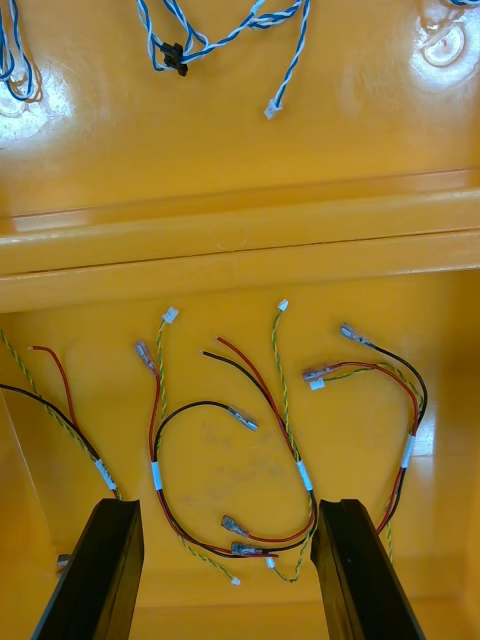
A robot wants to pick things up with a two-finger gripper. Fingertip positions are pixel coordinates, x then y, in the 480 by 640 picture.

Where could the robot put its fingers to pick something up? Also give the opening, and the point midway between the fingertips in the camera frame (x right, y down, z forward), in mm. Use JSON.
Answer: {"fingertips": [[365, 358], [379, 327]], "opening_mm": 21, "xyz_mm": [81, 14, 226]}

